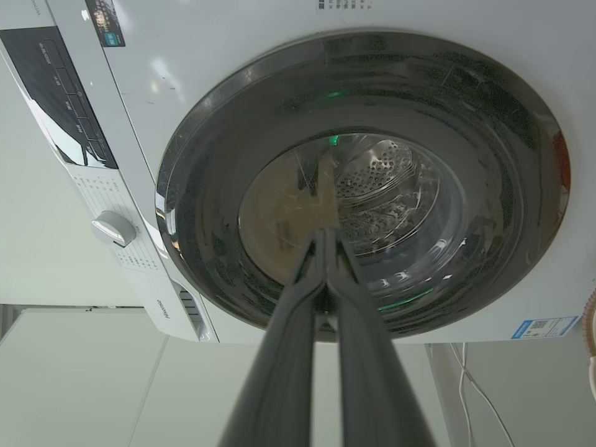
Please identify which of the spot at pixel 400,28 and the spot at pixel 427,355 is nearest the camera.
Answer: spot at pixel 400,28
Please identify which of the spot at pixel 295,172 and the spot at pixel 532,386 is nearest the camera.
Answer: spot at pixel 295,172
Please identify which of the spot at pixel 333,114 and the spot at pixel 40,82 is nearest the camera.
Answer: spot at pixel 333,114
What's the distance to the spot at pixel 185,266 from the camera position? Report lengths in m.
Answer: 0.426
Q: distance between the spot at pixel 400,28 and the spot at pixel 532,386? Report lengths in m.
Answer: 0.927
